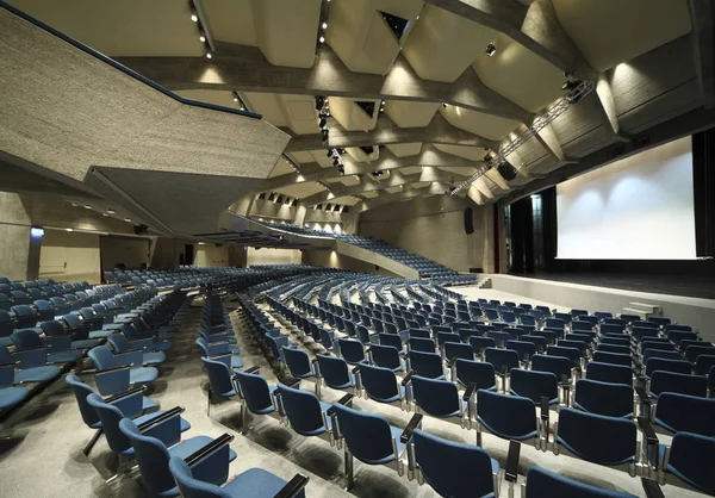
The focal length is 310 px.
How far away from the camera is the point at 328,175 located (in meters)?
19.5

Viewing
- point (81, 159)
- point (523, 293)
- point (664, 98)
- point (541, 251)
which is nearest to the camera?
point (81, 159)

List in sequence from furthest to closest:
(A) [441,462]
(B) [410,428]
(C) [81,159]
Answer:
(C) [81,159]
(B) [410,428]
(A) [441,462]

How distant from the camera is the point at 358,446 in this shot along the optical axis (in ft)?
7.70

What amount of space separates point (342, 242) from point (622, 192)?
19.2 meters

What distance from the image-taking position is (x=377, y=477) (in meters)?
2.57

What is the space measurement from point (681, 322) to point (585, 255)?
6.29 metres

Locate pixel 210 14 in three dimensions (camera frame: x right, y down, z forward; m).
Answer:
(-3.40, -5.40, 7.13)

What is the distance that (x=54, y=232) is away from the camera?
54.2 feet

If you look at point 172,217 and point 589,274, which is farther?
point 589,274

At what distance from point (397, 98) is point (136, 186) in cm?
695

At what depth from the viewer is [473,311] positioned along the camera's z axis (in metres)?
9.77

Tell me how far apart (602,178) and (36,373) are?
17.4 meters

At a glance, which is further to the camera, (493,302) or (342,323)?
(493,302)

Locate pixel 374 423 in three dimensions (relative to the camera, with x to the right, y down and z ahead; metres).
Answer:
(0.12, 1.25, 2.21)

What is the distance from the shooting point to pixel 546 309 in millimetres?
9008

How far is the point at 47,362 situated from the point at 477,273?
70.8ft

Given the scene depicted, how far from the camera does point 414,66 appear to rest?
8570 mm

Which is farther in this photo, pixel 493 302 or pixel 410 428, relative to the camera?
pixel 493 302

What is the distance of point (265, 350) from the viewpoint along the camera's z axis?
581 cm

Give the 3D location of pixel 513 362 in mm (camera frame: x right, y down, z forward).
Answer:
(2104, 1540, 4180)

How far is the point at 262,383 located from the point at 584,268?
80.1 ft

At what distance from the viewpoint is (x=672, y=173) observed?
10312 millimetres
